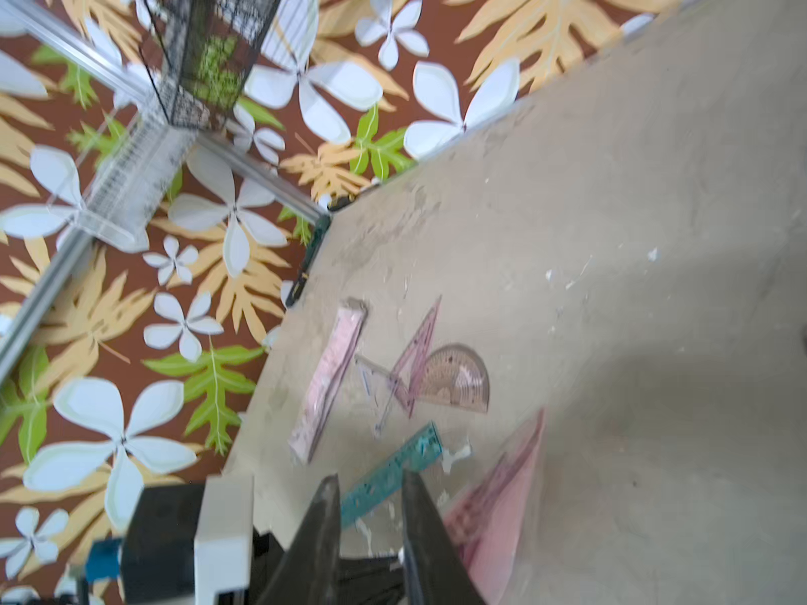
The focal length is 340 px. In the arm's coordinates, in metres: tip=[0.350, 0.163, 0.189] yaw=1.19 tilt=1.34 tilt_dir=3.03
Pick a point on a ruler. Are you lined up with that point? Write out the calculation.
Ruler: at (418, 452)
Spot straight below the gripper: (627, 567)
Error right in the picture ≈ -0.138 m
Error up in the picture ≈ 0.094 m
Picture right, in the arm's axes = (cos(yaw), sin(yaw)) = (cos(1.19), sin(1.19)) = (0.372, 0.928)
Picture up, in the arm's axes = (-sin(yaw), cos(yaw)) = (-0.928, 0.372)
Move = error right · picture right + error up · picture up = -0.138 · (0.372, 0.928) + 0.094 · (-0.928, 0.372) = (-0.139, -0.093) m
Goal = tip + move = (0.350, 0.163) + (-0.139, -0.093) = (0.211, 0.070) m
Length of the move = √((-0.139)² + (-0.093)²) = 0.167 m
Lined up (within 0.02 m)? 0.167 ≥ 0.02, so no
